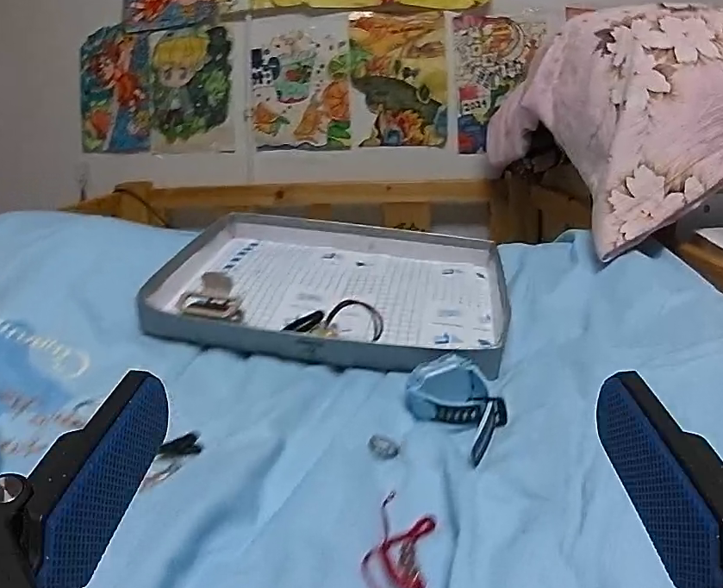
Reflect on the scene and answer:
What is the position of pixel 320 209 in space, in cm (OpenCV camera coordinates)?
(-10.6, -21.7, 137.2)

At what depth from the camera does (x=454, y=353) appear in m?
0.433

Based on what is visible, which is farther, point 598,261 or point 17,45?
point 17,45

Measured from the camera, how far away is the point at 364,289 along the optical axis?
1.917 ft

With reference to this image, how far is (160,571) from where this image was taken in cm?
21.9

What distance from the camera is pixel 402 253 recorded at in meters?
0.666

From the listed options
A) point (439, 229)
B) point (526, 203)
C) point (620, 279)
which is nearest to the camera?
point (620, 279)

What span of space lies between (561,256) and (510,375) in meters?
0.256

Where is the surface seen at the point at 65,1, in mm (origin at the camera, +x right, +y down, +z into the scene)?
(-930, -865, 1269)

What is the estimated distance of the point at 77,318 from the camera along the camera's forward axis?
0.489 metres

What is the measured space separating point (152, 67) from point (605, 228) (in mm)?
1288

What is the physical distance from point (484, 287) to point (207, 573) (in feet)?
1.507

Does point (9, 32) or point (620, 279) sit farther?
point (9, 32)

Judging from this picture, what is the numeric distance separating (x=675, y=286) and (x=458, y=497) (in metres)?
0.332

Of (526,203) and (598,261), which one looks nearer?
(598,261)

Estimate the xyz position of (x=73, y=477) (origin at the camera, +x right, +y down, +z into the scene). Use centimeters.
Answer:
(-4.5, 3.0, 7.1)

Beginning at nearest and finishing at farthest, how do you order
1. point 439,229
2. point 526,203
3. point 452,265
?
1. point 452,265
2. point 526,203
3. point 439,229

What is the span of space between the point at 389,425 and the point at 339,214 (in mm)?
1053

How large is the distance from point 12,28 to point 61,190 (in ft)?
1.931

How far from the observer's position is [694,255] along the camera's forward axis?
52.6 centimetres

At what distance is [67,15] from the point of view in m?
1.282

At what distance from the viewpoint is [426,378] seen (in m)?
0.393

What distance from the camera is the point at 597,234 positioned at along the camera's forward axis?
563 mm
